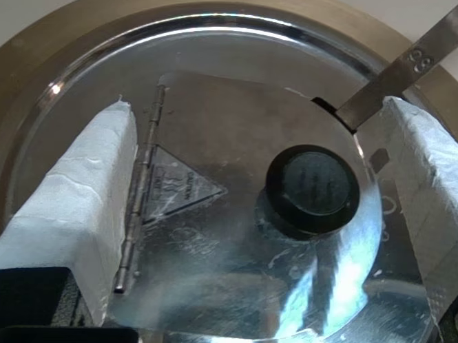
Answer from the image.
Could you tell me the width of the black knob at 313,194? 4.2 centimetres.
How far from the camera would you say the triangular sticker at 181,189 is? 21.7 centimetres.
